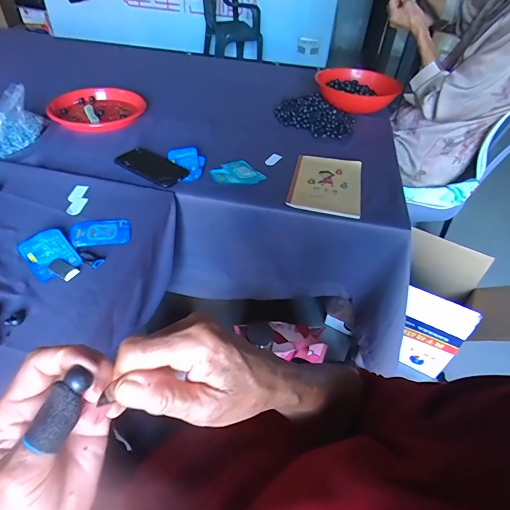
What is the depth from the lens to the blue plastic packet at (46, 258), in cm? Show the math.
Opposite edges: (36, 234), (68, 281)
True size across the line of sight ≈ 9.0 cm
Apparent size = √((68 − 36)² + (281 − 234)²) = 57 px
Focal length ≈ 360 px
Depth = focal length × true size / apparent size = 360 × 9.0 / 57 = 56.8 cm
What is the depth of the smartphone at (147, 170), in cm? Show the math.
Opposite edges: (114, 160), (189, 173)
True size across the line of sight ≈ 16.0 cm
Apparent size = √((189 − 114)² + (173 − 160)²) = 76 px
Depth = focal length × true size / apparent size = 360 × 16.0 / 76 = 75.8 cm
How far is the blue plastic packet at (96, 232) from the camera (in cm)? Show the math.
Opposite edges: (69, 236), (130, 230)
True size across the line of sight ≈ 10.5 cm
Apparent size = √((130 − 69)² + (236 − 230)²) = 61 px
Depth = focal length × true size / apparent size = 360 × 10.5 / 61 = 62.0 cm
